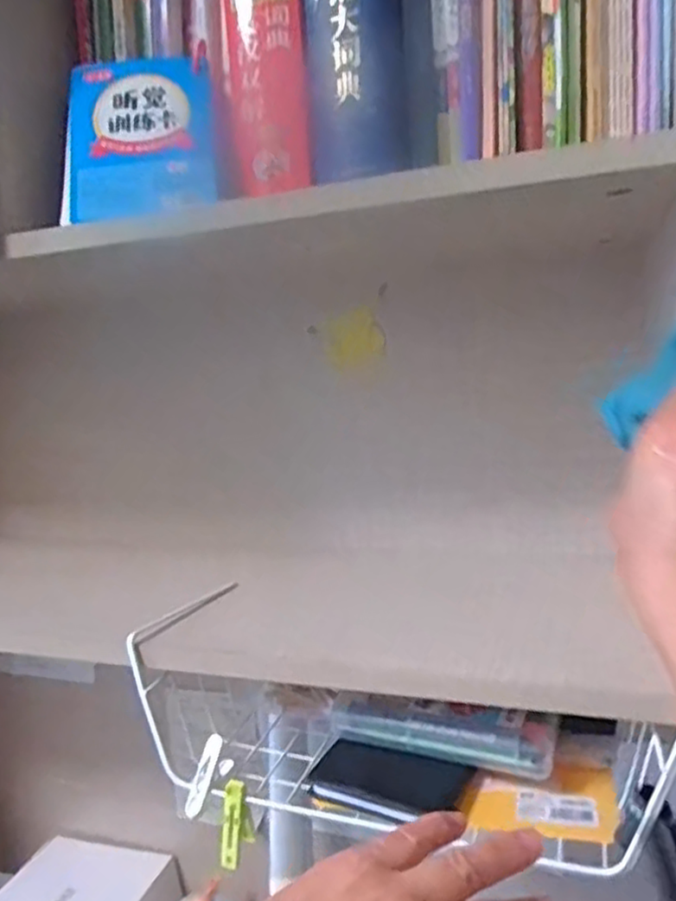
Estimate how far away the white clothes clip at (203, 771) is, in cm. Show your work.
Edge pixels: (217, 733), (189, 819)
Physical size: about 6.4 cm
Size in pixels = sqrt((217 - 189)^2 + (819 - 733)^2) = 90 px
Focal length: about 670 px
Distance = focal length * physical size / size in pixels = 670 * 6.4 / 90 = 47.6 cm
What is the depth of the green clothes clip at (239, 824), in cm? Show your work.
Edge pixels: (239, 780), (233, 871)
Physical size: about 6.2 cm
Size in pixels = sqrt((239 - 233)^2 + (871 - 780)^2) = 91 px
Distance = focal length * physical size / size in pixels = 670 * 6.2 / 91 = 45.6 cm
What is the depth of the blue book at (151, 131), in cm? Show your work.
Edge pixels: (141, 58), (141, 215)
Physical size: about 11.3 cm
Size in pixels = 215 - 58 = 157 px
Distance = focal length * physical size / size in pixels = 670 * 11.3 / 157 = 48.2 cm
